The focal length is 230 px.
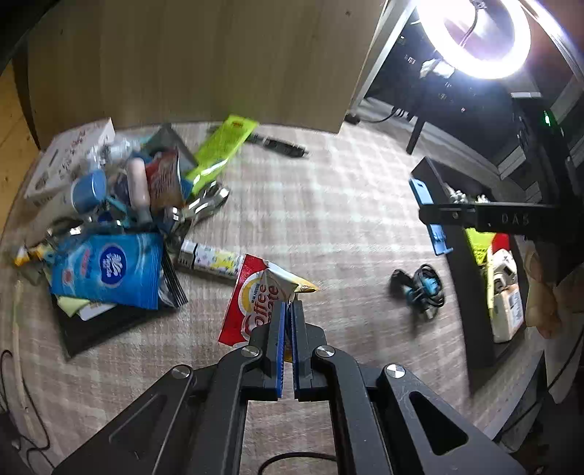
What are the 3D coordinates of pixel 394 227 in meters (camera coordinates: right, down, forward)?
(0.138, -0.025, 0.272)

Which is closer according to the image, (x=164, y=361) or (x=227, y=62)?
(x=164, y=361)

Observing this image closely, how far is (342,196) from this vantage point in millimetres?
268

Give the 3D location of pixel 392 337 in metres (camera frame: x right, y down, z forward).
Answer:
(0.109, 0.096, 0.207)

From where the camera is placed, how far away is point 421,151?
40.4cm

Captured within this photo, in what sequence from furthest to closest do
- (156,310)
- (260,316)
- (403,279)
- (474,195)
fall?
(474,195), (403,279), (156,310), (260,316)

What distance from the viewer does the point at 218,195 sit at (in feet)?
0.673

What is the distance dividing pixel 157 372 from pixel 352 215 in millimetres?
260

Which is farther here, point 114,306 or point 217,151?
point 217,151

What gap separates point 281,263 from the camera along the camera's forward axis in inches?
8.25

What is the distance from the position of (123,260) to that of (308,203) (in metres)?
0.196

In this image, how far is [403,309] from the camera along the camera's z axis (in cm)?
22.4

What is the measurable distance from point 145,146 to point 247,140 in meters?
0.131

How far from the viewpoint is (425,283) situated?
0.714 ft

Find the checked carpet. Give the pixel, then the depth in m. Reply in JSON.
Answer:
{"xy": [329, 219], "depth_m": 0.246}

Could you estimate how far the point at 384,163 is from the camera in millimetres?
331

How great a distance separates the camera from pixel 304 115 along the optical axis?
0.292 metres

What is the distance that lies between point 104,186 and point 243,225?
0.148 meters

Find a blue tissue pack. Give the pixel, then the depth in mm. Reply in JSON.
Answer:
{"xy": [110, 270], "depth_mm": 141}

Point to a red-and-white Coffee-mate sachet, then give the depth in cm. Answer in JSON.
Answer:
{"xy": [256, 300], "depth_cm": 12.5}

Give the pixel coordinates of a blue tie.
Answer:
(420, 289)
